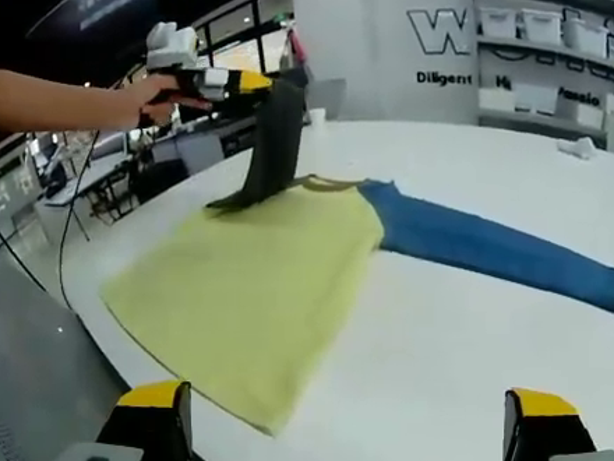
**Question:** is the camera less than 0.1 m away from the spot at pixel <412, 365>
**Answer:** no

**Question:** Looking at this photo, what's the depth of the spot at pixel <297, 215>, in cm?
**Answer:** 45.1 cm

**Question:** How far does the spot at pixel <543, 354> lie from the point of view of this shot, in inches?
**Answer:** 6.5 in

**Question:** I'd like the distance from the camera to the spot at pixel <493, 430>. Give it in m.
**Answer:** 0.131 m

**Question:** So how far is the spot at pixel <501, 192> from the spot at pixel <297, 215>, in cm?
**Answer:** 35.0 cm

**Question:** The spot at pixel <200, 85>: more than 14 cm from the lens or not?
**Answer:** yes

